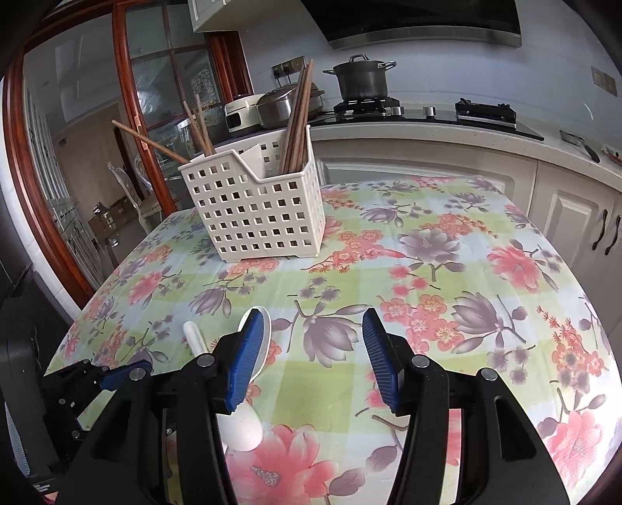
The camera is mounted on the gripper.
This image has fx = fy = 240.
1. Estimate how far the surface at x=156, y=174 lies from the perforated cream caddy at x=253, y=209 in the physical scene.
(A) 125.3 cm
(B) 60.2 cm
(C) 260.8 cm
A
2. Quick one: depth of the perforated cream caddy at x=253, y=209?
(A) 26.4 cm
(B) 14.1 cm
A
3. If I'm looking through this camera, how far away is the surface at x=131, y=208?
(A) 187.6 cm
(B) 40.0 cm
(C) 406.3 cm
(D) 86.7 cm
C
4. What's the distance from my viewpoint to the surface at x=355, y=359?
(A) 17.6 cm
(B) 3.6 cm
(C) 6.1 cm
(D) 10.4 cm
A
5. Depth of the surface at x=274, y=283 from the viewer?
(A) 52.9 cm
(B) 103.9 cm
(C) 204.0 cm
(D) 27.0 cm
D
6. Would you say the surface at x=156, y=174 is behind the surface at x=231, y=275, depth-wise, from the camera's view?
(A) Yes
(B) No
A
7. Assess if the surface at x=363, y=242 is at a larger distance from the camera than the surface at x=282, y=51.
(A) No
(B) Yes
A
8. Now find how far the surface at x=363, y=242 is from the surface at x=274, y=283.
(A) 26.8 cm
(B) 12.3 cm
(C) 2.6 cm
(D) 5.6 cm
B
